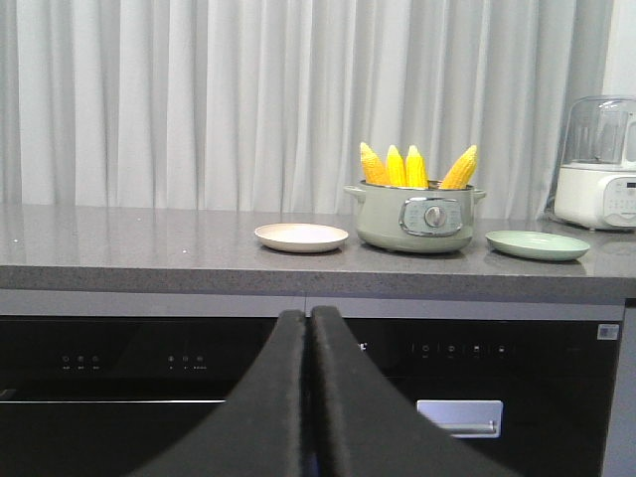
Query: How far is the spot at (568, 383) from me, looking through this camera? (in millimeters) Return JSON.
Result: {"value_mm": 918}
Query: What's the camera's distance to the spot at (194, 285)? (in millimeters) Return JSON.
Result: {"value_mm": 832}
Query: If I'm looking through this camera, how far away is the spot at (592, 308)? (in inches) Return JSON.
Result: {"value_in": 35}
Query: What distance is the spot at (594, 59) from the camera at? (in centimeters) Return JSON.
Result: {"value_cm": 148}
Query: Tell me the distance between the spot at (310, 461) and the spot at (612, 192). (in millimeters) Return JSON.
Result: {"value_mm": 1383}
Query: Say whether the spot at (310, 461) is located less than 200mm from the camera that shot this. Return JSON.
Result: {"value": true}
